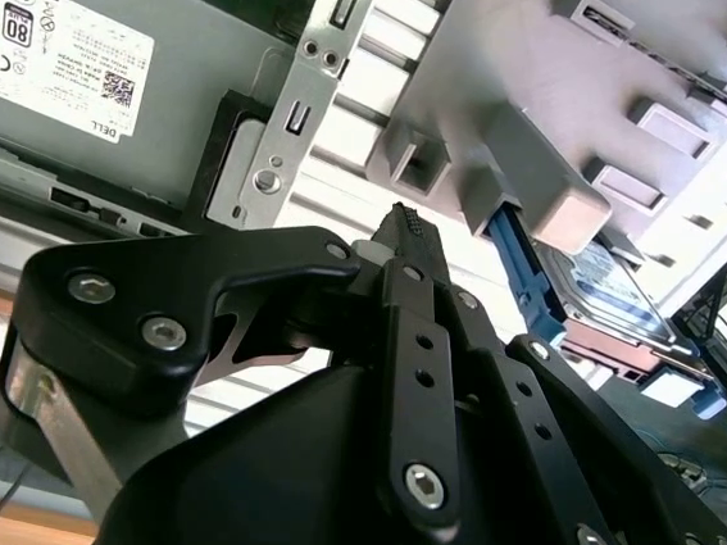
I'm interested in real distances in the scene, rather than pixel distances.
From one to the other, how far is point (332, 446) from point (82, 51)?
16.9 centimetres

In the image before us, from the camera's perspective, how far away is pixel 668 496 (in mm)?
84

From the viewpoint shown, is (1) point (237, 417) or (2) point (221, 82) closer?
(1) point (237, 417)

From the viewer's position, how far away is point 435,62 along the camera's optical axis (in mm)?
319

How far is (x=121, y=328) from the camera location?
0.235ft

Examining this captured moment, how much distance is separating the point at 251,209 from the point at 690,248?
14.63 inches

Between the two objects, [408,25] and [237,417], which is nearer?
[237,417]

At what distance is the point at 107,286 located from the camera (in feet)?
0.254

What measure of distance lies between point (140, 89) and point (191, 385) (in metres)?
0.143

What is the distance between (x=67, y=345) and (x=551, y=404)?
89 mm

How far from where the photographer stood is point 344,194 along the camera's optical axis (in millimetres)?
375

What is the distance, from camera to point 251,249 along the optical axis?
0.101 metres

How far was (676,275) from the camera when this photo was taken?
0.417 metres

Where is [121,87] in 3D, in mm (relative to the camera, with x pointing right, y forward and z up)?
(-86, 179, 65)

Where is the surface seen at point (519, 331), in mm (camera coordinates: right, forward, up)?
(139, 448, -52)

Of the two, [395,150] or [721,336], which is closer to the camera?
[395,150]

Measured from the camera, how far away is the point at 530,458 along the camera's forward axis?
0.076 metres

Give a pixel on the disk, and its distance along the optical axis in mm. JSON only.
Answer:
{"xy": [618, 295], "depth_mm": 289}
